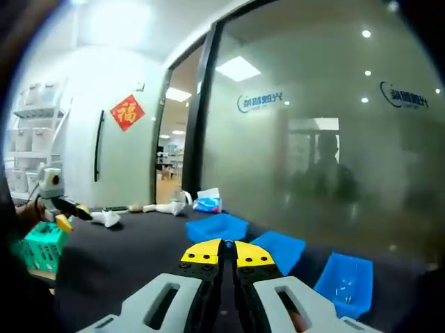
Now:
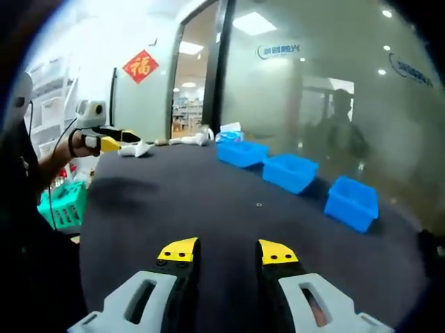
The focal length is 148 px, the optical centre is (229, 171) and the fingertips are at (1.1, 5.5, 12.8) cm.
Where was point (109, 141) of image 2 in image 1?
[61, 221]
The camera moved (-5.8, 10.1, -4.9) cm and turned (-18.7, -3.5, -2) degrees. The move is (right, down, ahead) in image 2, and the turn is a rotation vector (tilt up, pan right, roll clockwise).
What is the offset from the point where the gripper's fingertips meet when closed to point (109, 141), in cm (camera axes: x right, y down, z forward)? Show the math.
Match in image 1: (61, 221)
Lens distortion: too large to triangulate
Depth by eye: about 20.2 cm
Right of the camera: about -22.2 cm
Down from the camera: about -5.5 cm
From the fingertips = (right, down, depth) - fingertips = (-22.2, -5.5, 20.2) - (1.1, 5.5, 12.8) = (-23.3, -11.0, 7.4) cm
Between the fingers? no
